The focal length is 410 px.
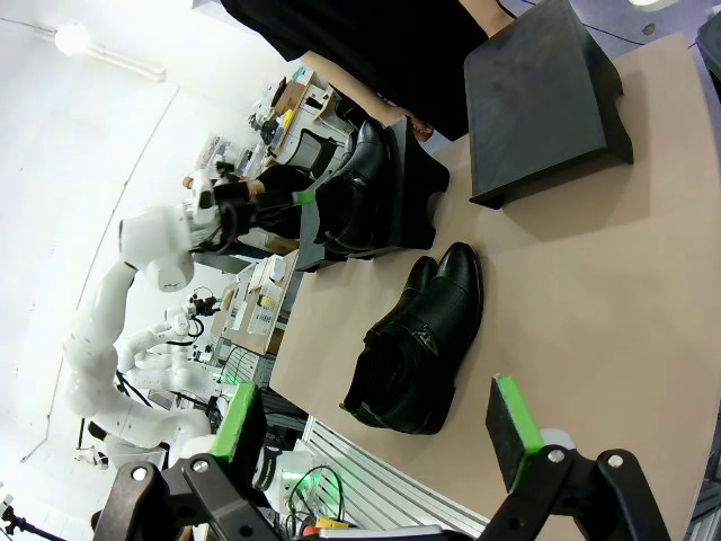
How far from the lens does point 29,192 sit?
3580 millimetres

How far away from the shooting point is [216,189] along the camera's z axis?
2.114 feet

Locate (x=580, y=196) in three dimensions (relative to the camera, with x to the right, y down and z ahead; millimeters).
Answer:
(259, -97, 427)

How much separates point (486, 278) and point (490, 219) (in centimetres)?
9.6

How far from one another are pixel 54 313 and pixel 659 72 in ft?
16.99

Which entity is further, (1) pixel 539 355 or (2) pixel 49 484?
(2) pixel 49 484

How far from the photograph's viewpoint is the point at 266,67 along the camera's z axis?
4.38m

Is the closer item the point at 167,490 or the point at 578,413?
the point at 167,490

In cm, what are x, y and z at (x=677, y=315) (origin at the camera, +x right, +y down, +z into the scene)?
(27.4, 3.1, 27.8)

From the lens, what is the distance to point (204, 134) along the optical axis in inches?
197.06

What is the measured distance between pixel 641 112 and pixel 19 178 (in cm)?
547.4

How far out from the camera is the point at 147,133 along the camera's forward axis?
4525 mm

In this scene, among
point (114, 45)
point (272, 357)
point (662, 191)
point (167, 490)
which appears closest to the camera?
point (167, 490)

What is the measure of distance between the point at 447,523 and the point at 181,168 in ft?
17.18

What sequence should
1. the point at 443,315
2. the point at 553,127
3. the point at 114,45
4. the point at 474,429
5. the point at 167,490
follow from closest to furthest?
the point at 167,490 → the point at 553,127 → the point at 474,429 → the point at 443,315 → the point at 114,45

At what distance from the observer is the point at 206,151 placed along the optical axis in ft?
16.44

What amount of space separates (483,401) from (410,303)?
0.17 meters

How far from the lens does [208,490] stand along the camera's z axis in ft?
0.27

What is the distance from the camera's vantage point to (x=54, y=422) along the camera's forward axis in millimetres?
3532

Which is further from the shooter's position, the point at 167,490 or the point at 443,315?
the point at 443,315

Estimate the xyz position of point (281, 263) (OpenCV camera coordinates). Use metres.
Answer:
(-0.488, -0.094, 2.430)

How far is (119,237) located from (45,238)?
4549mm

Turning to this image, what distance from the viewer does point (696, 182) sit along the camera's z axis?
0.944ft
